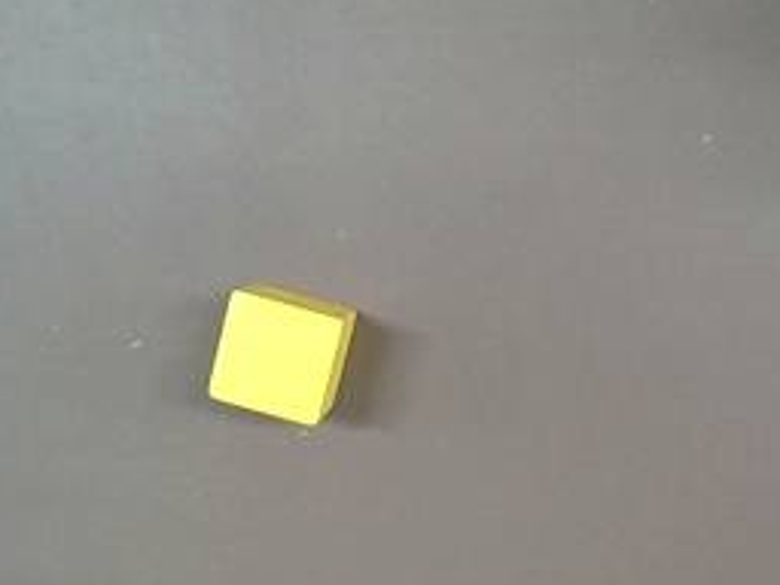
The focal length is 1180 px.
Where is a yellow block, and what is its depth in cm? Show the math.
Position in the image: (281, 345)
Endpoints: (219, 337), (340, 370)
Size in the image = √((340 − 219)² + (370 − 337)²) = 125 px
True size ≈ 5.4 cm
Distance = focal length × true size ÷ size in the image = 1180 × 5.4 ÷ 125 = 51.0 cm
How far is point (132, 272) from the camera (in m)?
0.555
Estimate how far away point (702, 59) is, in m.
0.530
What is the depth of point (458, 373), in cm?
56.0
